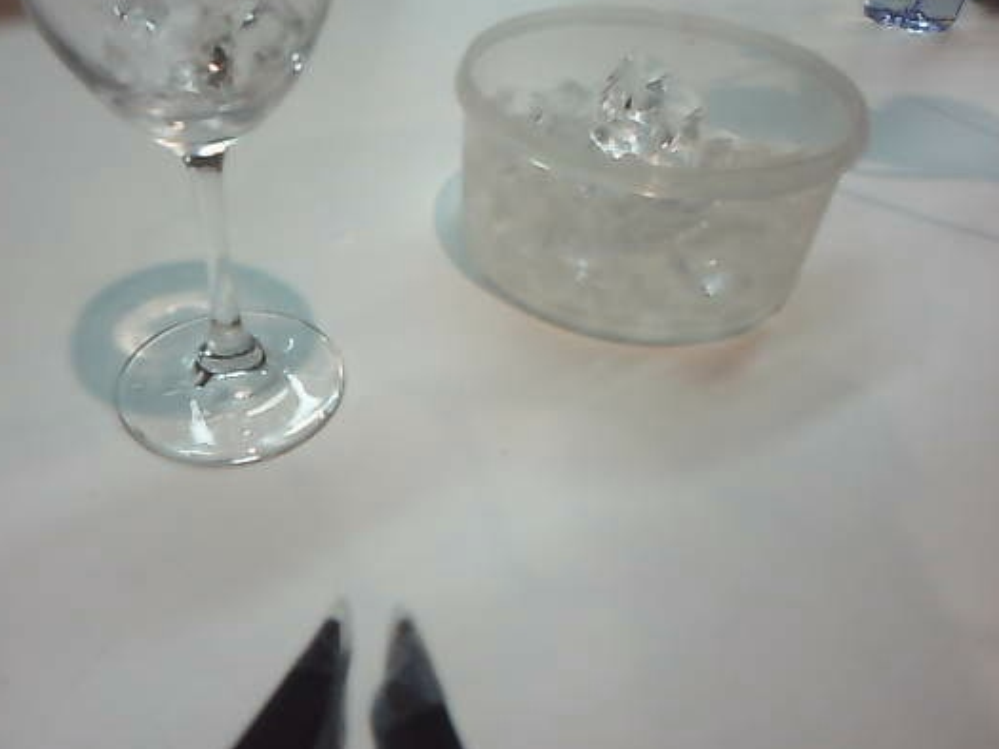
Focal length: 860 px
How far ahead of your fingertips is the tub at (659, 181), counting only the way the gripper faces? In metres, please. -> 0.20 metres.
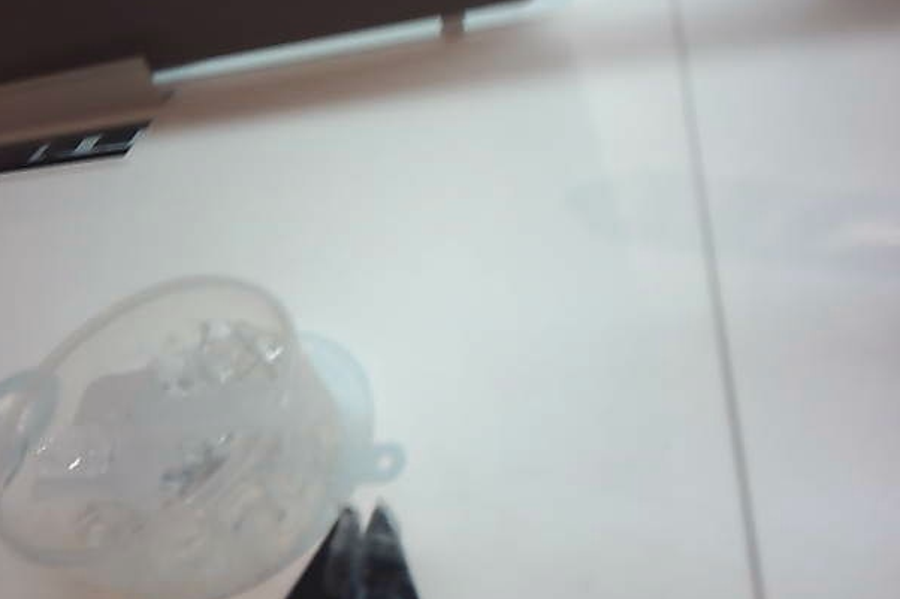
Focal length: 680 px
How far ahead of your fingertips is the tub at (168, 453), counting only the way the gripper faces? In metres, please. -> 0.16 metres.
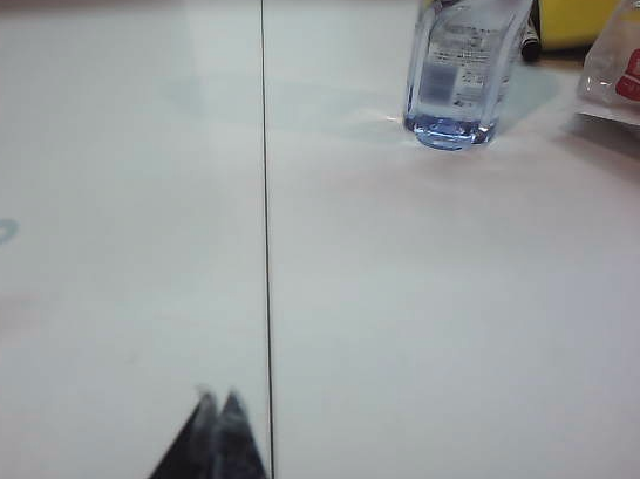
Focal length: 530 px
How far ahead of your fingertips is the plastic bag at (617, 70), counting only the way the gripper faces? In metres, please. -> 0.27 metres.
